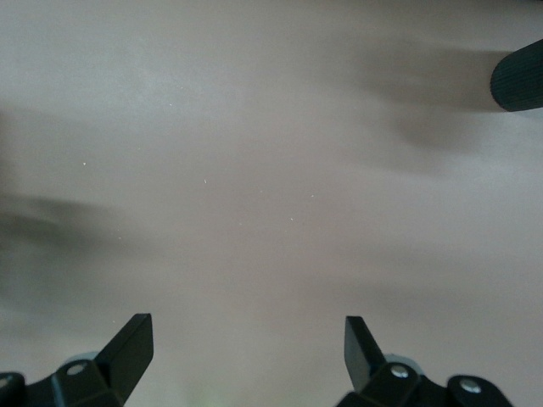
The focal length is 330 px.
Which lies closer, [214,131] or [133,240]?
[214,131]

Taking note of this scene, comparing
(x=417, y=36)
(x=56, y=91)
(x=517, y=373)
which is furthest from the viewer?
(x=517, y=373)

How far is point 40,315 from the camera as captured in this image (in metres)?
0.641

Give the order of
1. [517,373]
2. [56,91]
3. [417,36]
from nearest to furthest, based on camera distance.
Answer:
[417,36]
[56,91]
[517,373]

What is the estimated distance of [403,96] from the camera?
54.9cm

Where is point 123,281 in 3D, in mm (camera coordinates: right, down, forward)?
(-287, 147, 623)

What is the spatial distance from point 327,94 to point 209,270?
37.8cm

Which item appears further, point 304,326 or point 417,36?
point 304,326

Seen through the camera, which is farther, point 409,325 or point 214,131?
point 409,325

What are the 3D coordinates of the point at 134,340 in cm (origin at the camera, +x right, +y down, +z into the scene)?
(-5.5, 5.4, 13.0)

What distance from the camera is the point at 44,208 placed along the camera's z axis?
0.604 meters

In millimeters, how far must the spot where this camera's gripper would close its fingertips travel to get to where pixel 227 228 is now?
440

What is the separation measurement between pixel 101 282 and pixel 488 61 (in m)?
0.790

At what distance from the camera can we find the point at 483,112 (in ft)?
1.800

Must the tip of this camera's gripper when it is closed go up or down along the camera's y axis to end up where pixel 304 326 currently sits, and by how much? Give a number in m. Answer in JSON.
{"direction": "down", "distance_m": 0.172}

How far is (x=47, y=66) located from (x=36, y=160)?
166 mm

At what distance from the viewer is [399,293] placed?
0.607m

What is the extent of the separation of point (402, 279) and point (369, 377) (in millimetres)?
535

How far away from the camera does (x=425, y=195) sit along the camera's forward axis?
1.887 ft

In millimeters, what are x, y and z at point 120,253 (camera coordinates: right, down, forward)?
(-288, 91, 613)

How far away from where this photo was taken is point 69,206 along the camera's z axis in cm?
60.1

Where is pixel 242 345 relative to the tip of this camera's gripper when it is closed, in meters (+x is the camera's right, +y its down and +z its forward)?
(-0.050, 0.214, 0.473)

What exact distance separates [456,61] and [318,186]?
305 millimetres

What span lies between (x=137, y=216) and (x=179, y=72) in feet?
0.873

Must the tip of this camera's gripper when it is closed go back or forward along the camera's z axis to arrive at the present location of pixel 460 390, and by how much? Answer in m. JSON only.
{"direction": "back", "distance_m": 0.070}

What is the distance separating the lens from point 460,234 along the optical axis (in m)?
0.584

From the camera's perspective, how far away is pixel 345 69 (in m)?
0.545
